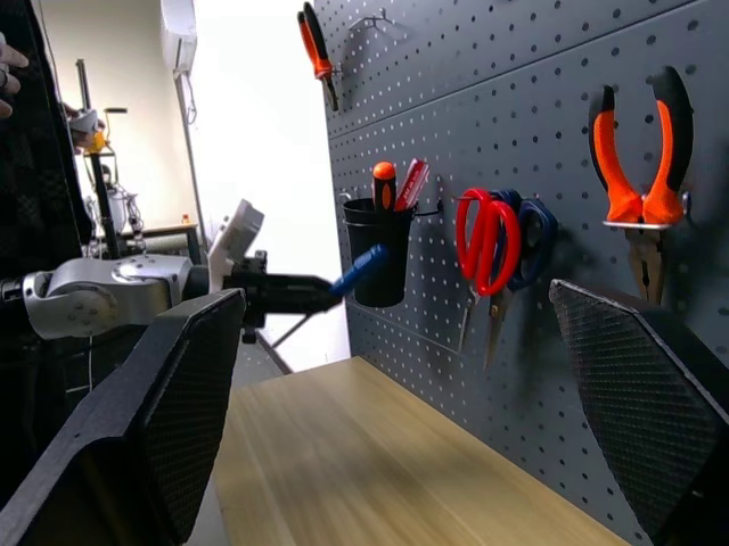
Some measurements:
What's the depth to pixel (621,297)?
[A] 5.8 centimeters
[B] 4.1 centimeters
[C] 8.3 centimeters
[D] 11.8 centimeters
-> [C]
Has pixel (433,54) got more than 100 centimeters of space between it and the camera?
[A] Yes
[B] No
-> [B]
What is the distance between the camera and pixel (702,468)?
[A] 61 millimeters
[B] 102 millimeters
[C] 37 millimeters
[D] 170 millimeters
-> [A]
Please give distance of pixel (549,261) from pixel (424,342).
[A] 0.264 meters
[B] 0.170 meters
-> [A]
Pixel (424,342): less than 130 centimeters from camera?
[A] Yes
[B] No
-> [A]
